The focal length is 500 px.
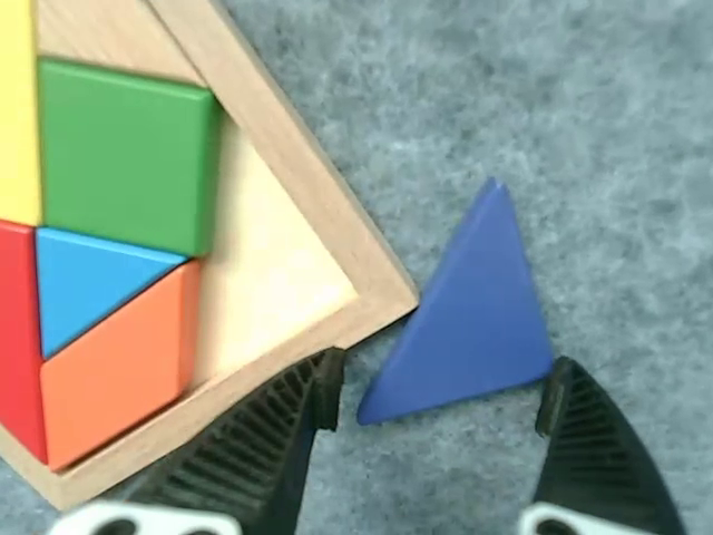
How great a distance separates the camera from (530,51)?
8.8cm

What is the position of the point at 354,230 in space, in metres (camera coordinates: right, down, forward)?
(-0.002, -0.007, 0.099)

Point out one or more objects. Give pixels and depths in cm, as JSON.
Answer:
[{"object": "carpet", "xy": [624, 135], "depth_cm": 9.2}, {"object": "dark blue triangle", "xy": [469, 312], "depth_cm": 10.2}, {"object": "wooden tray", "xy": [301, 190], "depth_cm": 9.8}, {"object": "green square", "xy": [123, 151], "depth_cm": 9.9}]

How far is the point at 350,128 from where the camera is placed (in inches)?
3.73

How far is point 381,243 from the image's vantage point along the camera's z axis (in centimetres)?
10.1

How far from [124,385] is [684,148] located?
0.127 m

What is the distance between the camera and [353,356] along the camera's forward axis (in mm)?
115

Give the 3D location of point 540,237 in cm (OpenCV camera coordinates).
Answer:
(3.4, -0.6, 10.0)

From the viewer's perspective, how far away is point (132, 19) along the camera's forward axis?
0.090 meters

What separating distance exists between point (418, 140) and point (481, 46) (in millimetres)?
19

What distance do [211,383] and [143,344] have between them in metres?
0.018

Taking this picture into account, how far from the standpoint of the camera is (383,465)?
4.85 inches

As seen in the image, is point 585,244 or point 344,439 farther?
point 344,439

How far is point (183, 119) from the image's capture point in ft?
0.312

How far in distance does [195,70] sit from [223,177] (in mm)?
20

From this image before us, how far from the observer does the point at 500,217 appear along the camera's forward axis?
0.094 meters

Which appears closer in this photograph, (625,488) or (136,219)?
(625,488)
